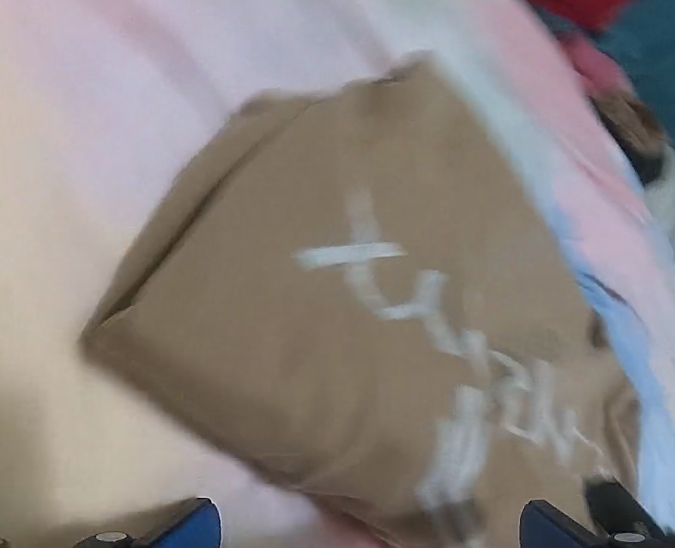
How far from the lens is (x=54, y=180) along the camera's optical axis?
0.502ft

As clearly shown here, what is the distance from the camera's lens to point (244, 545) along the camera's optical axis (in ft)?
0.51

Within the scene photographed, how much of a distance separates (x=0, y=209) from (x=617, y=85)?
62.11 inches

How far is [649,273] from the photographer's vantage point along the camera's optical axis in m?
0.58

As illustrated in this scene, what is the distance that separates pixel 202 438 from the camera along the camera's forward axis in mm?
158

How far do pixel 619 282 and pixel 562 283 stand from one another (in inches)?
10.71

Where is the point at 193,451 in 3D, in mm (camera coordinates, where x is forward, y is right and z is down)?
(155, -43, 50)

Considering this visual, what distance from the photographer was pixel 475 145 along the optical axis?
0.27 metres

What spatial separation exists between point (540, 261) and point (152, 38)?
0.21m

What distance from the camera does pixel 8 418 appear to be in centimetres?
12.0

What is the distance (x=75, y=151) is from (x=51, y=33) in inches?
2.05

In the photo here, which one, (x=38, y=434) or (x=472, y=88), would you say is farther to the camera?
(x=472, y=88)

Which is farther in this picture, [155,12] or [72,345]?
[155,12]

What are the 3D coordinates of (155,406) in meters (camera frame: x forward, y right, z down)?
(0.151, -0.052, 0.036)

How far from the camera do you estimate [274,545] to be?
161 millimetres

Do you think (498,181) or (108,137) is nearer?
(108,137)

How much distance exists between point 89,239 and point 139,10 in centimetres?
10.9

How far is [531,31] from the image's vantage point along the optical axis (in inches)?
23.46

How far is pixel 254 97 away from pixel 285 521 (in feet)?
0.56

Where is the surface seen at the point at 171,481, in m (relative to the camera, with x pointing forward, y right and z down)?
(0.146, -0.047, 0.057)

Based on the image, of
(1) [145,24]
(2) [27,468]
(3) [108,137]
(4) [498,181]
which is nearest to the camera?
(2) [27,468]

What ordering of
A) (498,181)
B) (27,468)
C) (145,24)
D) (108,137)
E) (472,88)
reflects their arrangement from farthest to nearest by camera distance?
(472,88) → (498,181) → (145,24) → (108,137) → (27,468)

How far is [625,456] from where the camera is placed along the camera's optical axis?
0.945 feet
